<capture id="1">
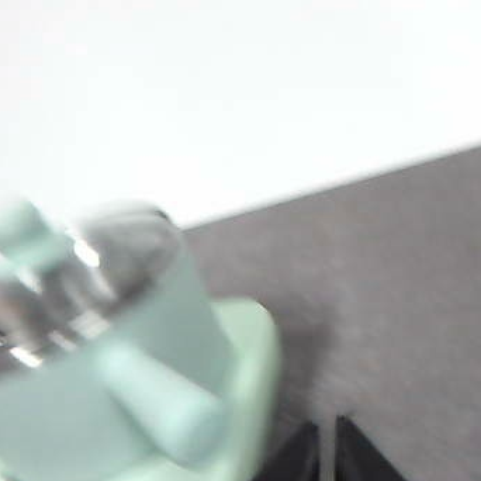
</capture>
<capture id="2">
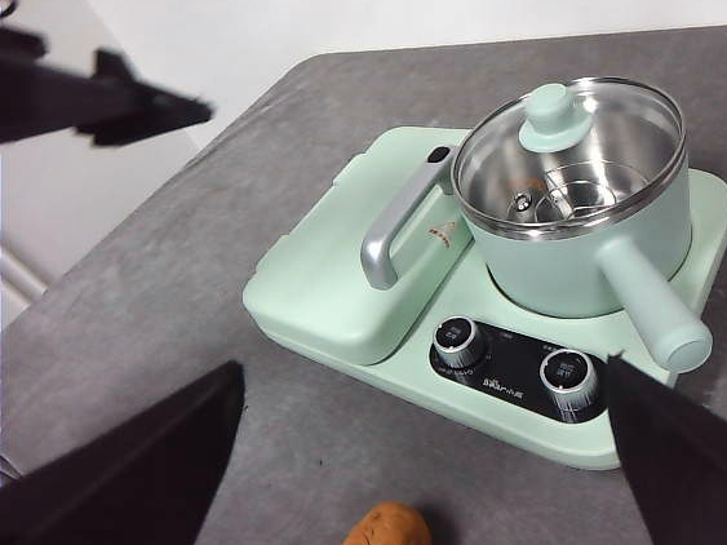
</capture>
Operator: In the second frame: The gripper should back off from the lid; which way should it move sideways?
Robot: left
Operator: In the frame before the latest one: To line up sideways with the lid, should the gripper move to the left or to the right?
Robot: left
